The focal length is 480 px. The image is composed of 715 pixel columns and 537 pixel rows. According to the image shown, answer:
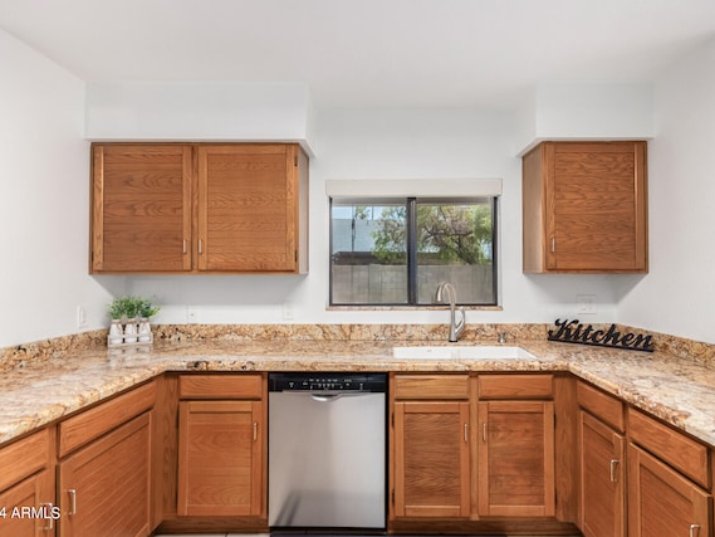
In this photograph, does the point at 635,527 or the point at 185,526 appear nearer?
the point at 635,527

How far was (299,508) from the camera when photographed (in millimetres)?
2400

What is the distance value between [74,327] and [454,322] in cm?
213

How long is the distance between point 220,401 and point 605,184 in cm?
240

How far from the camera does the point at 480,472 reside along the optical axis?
7.74 ft

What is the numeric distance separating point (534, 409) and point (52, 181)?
2.66 meters

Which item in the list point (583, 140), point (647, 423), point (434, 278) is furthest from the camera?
point (434, 278)

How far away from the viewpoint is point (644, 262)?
269cm

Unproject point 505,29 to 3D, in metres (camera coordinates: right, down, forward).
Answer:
(0.64, -1.03, 2.06)

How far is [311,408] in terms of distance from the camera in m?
2.38

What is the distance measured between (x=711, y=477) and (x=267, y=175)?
2.38 m

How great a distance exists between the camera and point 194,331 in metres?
3.10

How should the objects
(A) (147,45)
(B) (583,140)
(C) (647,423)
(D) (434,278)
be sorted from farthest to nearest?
(D) (434,278) → (B) (583,140) → (A) (147,45) → (C) (647,423)

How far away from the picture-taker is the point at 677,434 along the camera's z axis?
1.51 metres

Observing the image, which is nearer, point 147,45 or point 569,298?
point 147,45

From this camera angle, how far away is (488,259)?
3.22 m

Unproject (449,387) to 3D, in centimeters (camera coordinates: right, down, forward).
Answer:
(46, 59, 237)

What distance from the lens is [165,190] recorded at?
279 centimetres

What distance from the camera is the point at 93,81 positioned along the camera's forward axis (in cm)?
273

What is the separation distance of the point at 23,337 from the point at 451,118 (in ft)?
8.64

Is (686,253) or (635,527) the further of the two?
(686,253)

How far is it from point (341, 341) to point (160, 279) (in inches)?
48.3

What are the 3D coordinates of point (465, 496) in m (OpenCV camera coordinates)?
(0.53, 1.12, 2.36)
